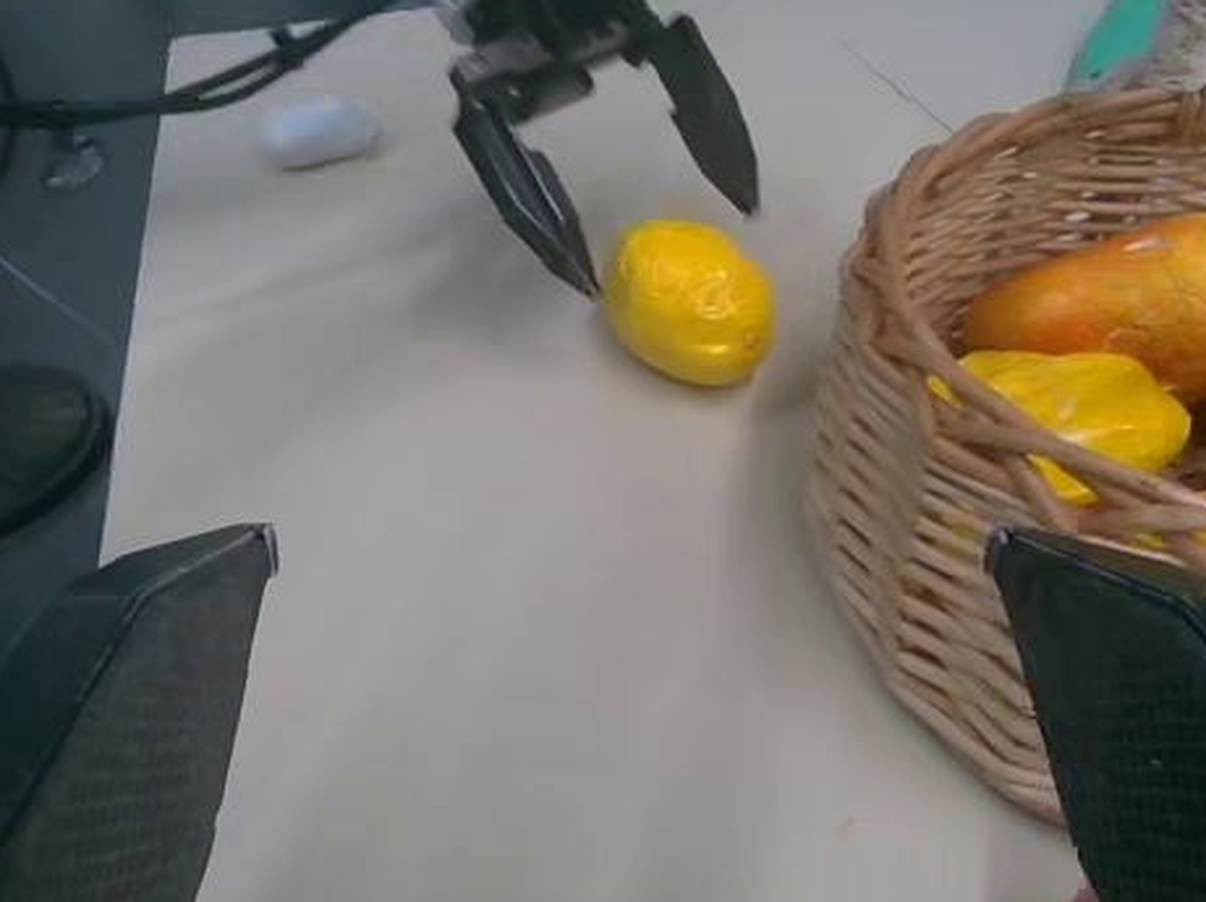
the lemon near 689,301 real width	6 cm
farther of the lemon near 689,301 and the basket near 916,477	the lemon
